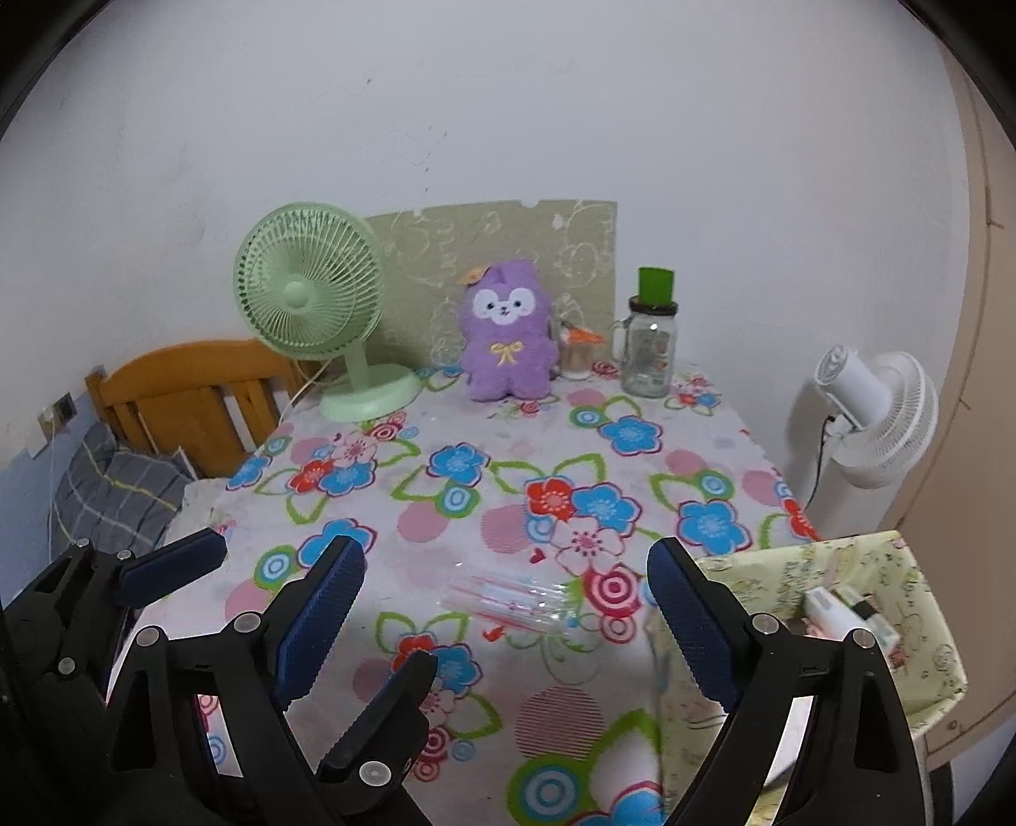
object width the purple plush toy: 12.3 cm.
